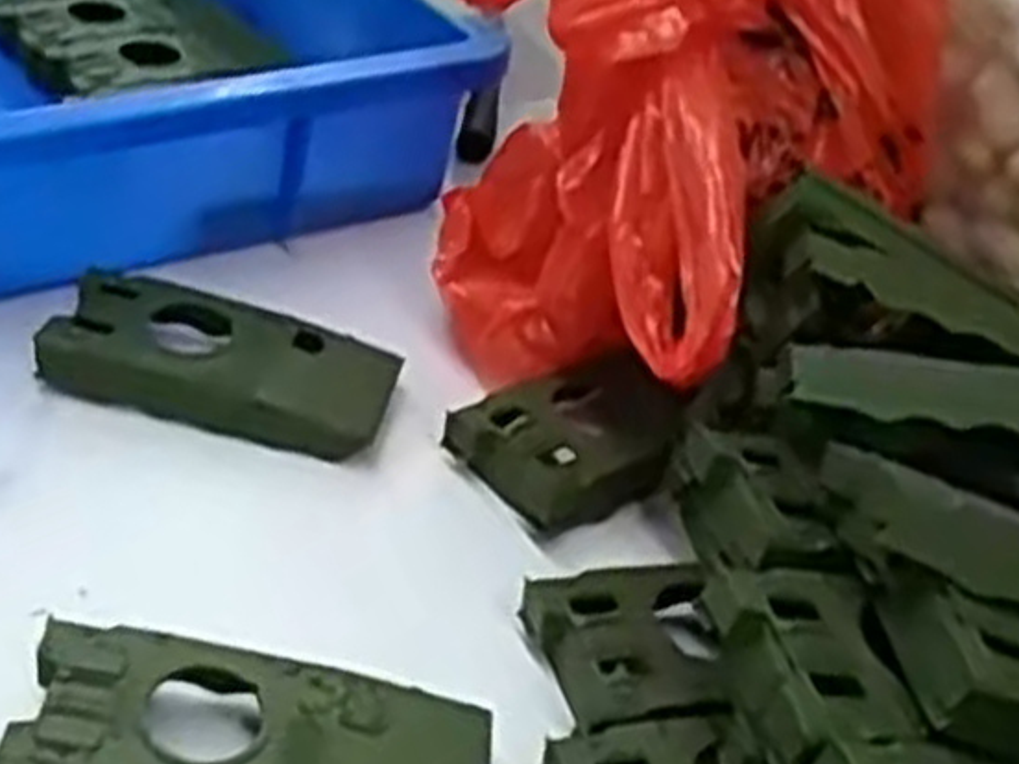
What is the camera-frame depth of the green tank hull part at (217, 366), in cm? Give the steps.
Edge pixels: (39, 328), (386, 415)
Actual span across the line of sight ≈ 11.0 cm
Span in pixels = √((386 − 39)² + (415 − 328)²) = 358 px
Focal length ≈ 1480 px
Distance = focal length × actual span / span in pixels = 1480 × 11.0 / 358 = 45.5 cm
